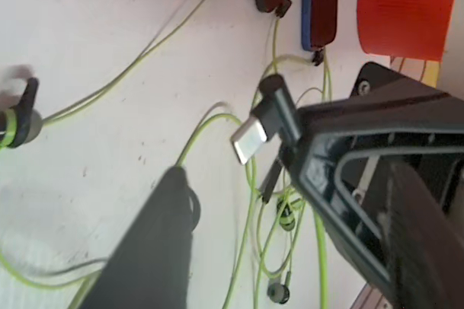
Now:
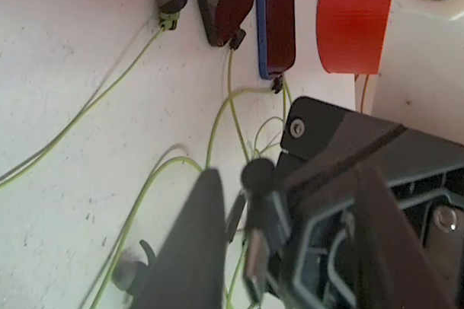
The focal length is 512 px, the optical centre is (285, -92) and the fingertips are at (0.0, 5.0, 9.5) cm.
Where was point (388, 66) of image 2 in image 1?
[452, 45]
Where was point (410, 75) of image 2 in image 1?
out of view
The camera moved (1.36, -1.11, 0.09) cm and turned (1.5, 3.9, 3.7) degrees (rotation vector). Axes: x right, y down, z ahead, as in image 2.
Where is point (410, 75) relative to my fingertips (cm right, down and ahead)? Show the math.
Match in image 1: out of view, so can't triangulate
Estimated depth ≈ 20.1 cm
Right of the camera ≈ 4.9 cm
Down from the camera ≈ 6.1 cm
Offset = (right, down, depth) − fingertips = (4.9, 6.1, 20.1) − (0.0, 5.0, 9.5) = (4.9, 1.1, 10.6) cm
Would closing now pinch that exact spot? no
